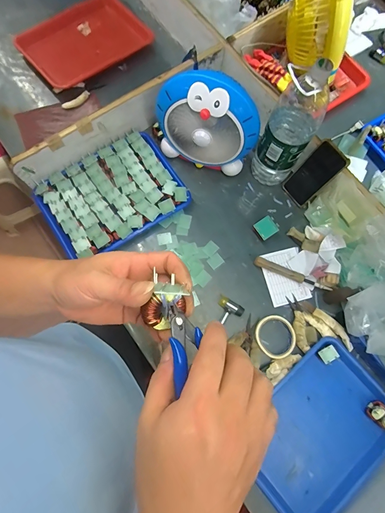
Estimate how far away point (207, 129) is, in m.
0.634
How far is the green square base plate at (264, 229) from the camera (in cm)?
72.3
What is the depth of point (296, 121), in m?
0.606
